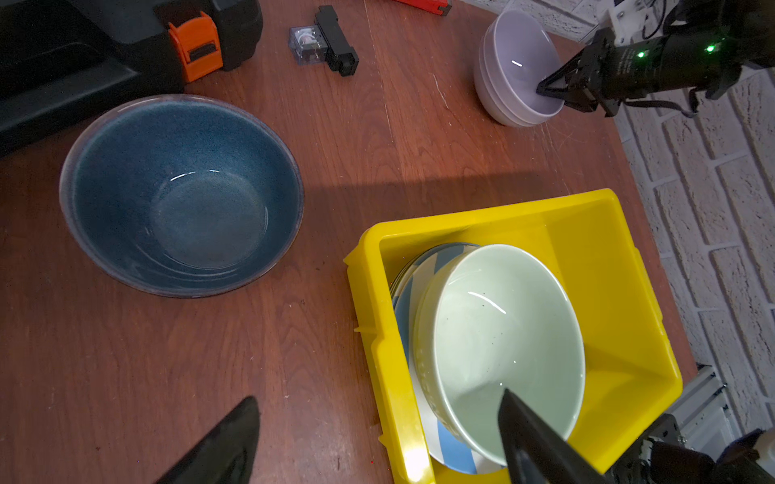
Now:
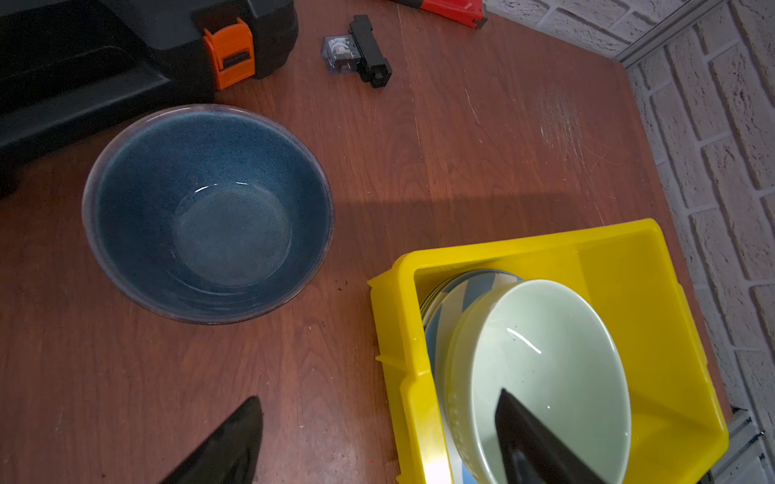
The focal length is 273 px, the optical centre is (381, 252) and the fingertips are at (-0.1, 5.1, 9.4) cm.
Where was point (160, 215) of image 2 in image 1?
[137, 203]
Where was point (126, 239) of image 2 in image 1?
[105, 226]
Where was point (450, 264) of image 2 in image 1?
[414, 234]
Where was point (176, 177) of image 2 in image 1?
[150, 166]
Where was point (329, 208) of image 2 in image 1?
[299, 188]
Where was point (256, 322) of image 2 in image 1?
[237, 301]
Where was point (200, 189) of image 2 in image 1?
[175, 178]
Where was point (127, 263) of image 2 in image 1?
[108, 247]
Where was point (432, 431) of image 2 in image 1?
[405, 398]
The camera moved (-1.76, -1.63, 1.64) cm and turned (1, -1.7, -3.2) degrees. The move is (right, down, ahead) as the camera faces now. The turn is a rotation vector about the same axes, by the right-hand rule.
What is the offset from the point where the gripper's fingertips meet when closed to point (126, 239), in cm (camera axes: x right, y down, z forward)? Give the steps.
In image 1: (105, 226)
Lens distortion: small
Corrected for the turn = (105, 226) rotated by (-1, 1.7, 3.2) degrees = (123, 217)
Disparity in y = 217 - 239 = -22 px
Pixels from centre = 217 - 252 = -35 px
Depth = (focal length * move down - pixels from centre * move ahead) / disparity = (273 * (-1.63) - (-35) * 1.64) / (-22) = (-444.99 - (-57.4)) / (-22) = -387.59 / (-22) = 17.6 cm
Right of the camera = (x - centre x) * depth / focal length = (126 - 381) * 17.6 / 273 = -16.4 cm
Down from the camera = (y - centre y) * depth / focal length = (239 - 252) * 17.6 / 273 = -0.8 cm
Offset = (right, down, depth) - fingertips = (-16.4, -0.8, 17.6) - (-0.1, 5.1, 9.4) = (-16.3, -5.9, 8.2) cm
Between the fingers? no
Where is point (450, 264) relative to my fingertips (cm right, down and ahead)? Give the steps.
In image 1: (414, 234)
Lens distortion: small
Corrected for the turn = (414, 234) rotated by (-1, 1.7, 3.2) degrees = (423, 241)
Disparity in x = 423 - 450 = -27 px
Pixels from centre = 423 - 381 = 42 px
Depth = (focal length * move right - pixels from centre * move ahead) / disparity = (273 * (-1.76) - 42 * 1.64) / (-27) = (-480.48 - 68.88) / (-27) = -549.36 / (-27) = 20.3 cm
Right of the camera = (x - centre x) * depth / focal length = (450 - 381) * 20.3 / 273 = 5.1 cm
Down from the camera = (y - centre y) * depth / focal length = (264 - 252) * 20.3 / 273 = 0.9 cm
Offset = (right, down, depth) - fingertips = (5.1, 0.9, 20.3) - (-0.1, 5.1, 9.4) = (5.2, -4.2, 10.9) cm
Between the fingers? no
